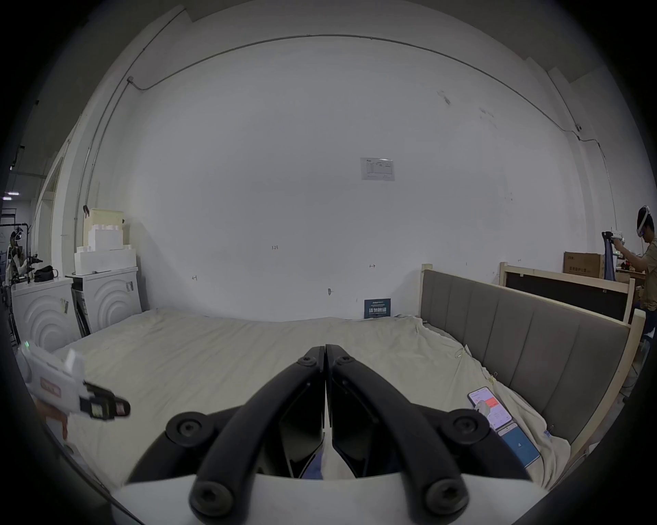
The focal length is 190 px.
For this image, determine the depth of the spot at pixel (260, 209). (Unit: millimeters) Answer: 1176
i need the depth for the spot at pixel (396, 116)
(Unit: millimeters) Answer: 1120
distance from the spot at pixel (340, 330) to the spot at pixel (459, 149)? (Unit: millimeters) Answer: 1594
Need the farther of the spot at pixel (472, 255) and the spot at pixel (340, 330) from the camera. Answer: spot at pixel (472, 255)
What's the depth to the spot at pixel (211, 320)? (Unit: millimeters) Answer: 1082
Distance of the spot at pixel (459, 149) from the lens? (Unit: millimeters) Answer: 1136
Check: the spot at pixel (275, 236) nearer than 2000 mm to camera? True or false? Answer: True
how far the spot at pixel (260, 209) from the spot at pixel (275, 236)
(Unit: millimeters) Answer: 209
